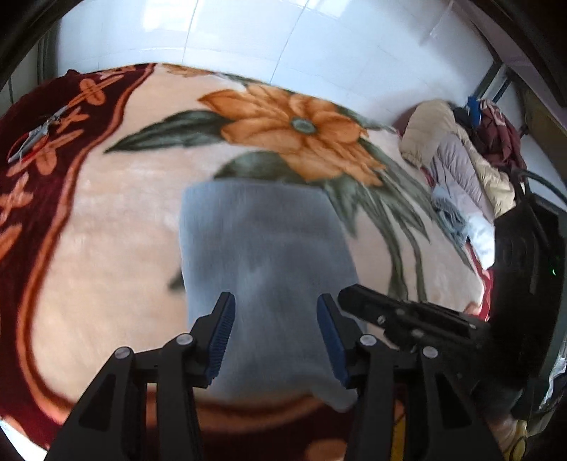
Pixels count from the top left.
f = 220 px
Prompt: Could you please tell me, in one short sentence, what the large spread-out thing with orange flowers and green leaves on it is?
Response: It looks like a floral blanket.

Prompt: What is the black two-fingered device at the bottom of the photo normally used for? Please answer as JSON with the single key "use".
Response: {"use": "gripping and picking up objects"}

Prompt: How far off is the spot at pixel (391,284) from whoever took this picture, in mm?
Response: 271

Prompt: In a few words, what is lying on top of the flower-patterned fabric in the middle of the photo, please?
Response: A folded grey cloth item

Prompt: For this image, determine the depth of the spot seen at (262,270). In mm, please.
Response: 176

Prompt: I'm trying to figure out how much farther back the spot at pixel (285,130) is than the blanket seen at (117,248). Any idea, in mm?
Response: 280

